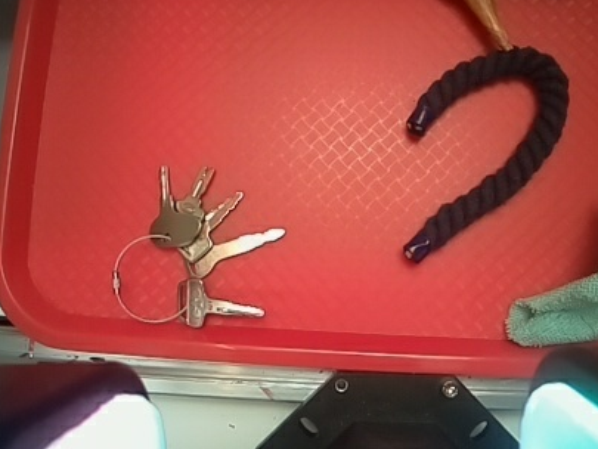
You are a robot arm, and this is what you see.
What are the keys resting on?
The keys are resting on the red tray.
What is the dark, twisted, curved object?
It looks like a thick piece of dark navy rope with shiny capped ends.
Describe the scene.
A red tray with a textured surface holds a bunch of metal keys on a wire ring and a curved length of dark twisted rope. A green cloth pokes in at the right edge, and something tan is partly visible at the top. Parts of the gripper show along the bottom of the view.
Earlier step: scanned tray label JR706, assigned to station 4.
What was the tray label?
JR706
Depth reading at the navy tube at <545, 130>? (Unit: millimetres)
273mm
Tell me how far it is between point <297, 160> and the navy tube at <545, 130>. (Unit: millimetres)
146mm
